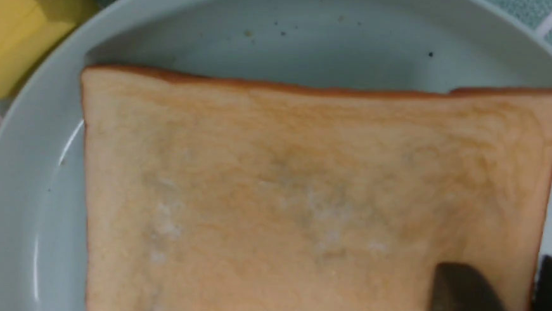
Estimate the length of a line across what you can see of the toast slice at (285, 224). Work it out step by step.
Real size ≈ 9.6 cm
Edge pixels: (87, 224), (543, 224)
Size in pixels = 543 - 87 = 456 px
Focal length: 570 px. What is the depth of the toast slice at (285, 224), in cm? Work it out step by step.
Depth = focal length × real size / size in pixels = 570 × 9.6 / 456 = 12.0 cm
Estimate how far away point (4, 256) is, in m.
0.171
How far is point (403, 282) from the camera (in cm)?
12.0
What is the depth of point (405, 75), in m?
0.147
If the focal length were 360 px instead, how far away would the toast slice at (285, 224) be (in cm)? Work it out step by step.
Depth = focal length × real size / size in pixels = 360 × 9.6 / 456 = 7.6 cm
